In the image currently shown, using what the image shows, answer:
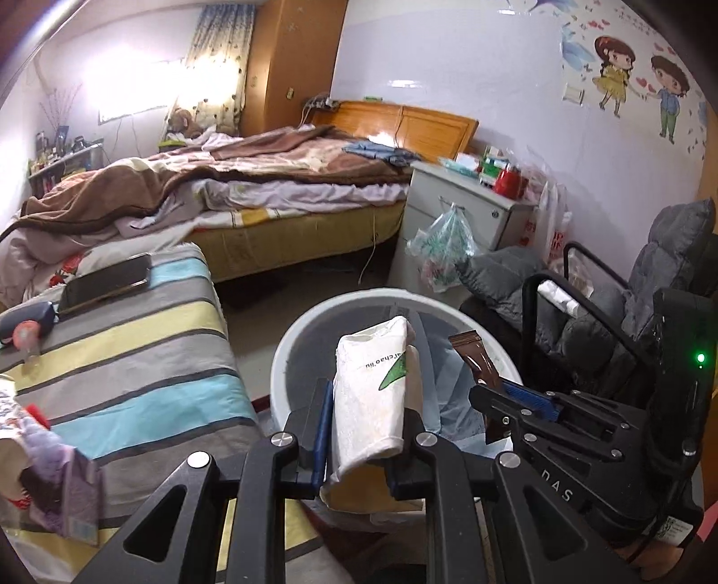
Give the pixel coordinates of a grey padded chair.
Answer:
(628,315)

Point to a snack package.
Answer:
(50, 481)

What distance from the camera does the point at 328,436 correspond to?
0.285 feet

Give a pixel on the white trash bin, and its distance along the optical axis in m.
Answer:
[287, 341], 0.243 m

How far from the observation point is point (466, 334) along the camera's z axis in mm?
201

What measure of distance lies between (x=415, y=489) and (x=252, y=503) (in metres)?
0.044

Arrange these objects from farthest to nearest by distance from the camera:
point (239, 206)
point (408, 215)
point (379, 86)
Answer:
1. point (379, 86)
2. point (408, 215)
3. point (239, 206)

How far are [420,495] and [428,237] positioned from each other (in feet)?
2.874

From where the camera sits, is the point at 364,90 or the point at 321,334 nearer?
the point at 321,334

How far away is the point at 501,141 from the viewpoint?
94.3cm

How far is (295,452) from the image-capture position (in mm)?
75

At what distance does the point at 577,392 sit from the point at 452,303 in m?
0.774

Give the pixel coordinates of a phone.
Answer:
(106, 281)

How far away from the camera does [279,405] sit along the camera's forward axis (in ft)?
0.633

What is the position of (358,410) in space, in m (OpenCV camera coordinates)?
(0.001, 0.032, 0.089)

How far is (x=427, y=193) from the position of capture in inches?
33.68

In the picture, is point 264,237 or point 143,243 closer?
point 143,243

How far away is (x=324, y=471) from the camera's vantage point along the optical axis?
7.3 centimetres

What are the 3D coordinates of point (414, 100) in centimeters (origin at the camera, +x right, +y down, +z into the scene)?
(34.3, -124.4, 122.0)

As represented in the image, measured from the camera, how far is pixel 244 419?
184 mm

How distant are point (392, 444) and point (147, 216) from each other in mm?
867

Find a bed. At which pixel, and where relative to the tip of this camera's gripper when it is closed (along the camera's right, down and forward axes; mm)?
(268, 188), offset (-281, -442, 663)

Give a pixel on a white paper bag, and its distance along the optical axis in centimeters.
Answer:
(374,396), 9.0 centimeters
